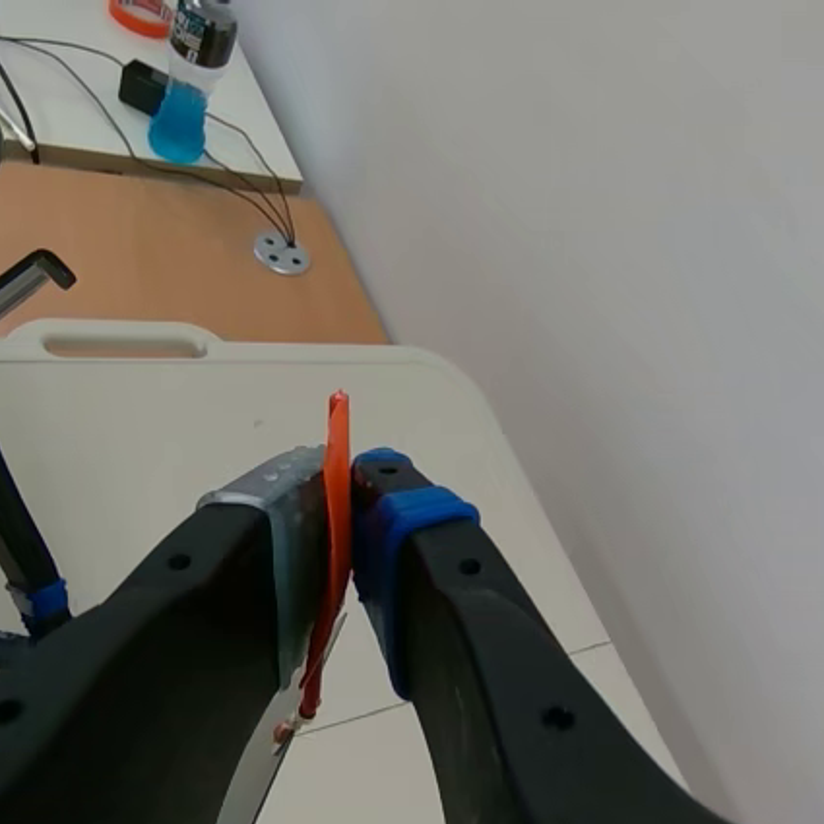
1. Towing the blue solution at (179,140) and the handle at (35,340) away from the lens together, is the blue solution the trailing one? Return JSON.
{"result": "no"}
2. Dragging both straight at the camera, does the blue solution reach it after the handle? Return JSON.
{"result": "yes"}
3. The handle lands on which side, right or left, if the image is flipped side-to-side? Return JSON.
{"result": "right"}
